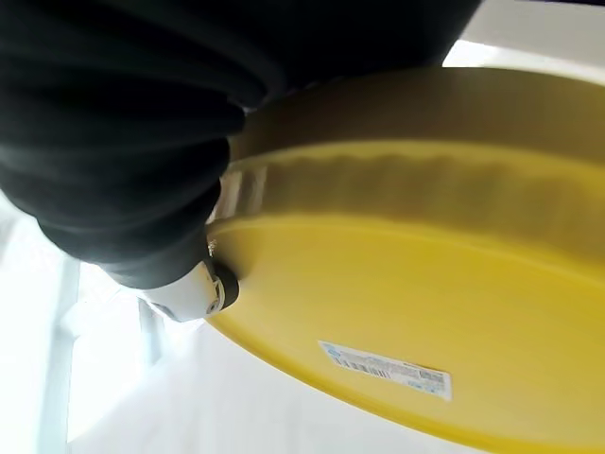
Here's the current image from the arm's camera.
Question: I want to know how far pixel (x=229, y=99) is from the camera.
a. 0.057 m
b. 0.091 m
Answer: a

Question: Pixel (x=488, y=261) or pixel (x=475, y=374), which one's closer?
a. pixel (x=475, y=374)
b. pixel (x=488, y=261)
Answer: b

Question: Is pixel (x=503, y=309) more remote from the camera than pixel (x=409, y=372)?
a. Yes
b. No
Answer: b

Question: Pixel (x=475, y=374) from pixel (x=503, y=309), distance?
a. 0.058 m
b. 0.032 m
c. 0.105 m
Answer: a

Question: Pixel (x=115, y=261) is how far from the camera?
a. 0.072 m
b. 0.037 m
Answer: a

